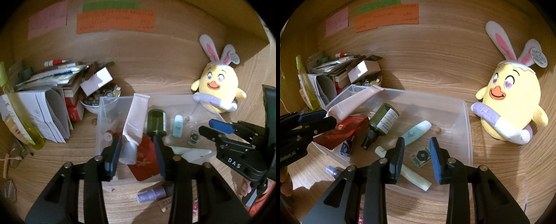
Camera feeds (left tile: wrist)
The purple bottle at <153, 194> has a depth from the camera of 12.2 cm.
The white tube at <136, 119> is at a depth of 14.9 cm.
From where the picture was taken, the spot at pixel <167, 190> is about 12.4 cm away.
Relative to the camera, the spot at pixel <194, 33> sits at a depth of 24.1 cm.
